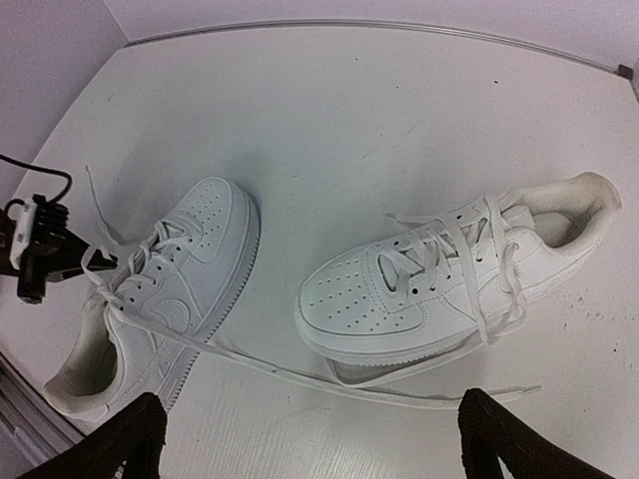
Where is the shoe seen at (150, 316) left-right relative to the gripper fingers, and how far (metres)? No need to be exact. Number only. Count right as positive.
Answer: -0.13
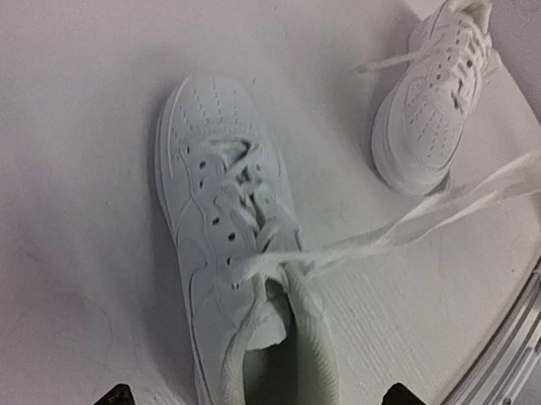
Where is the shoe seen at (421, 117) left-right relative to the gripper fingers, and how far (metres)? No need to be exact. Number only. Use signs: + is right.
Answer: +0.14
